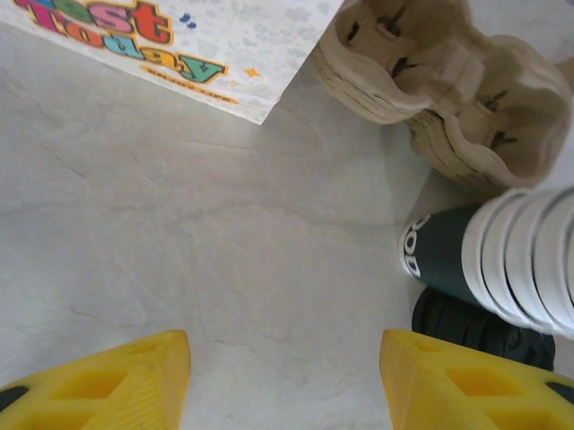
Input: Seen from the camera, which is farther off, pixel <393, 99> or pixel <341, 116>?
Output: pixel <341, 116>
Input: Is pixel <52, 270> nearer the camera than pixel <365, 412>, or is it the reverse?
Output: pixel <52, 270>
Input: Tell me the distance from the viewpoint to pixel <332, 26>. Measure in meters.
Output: 0.230
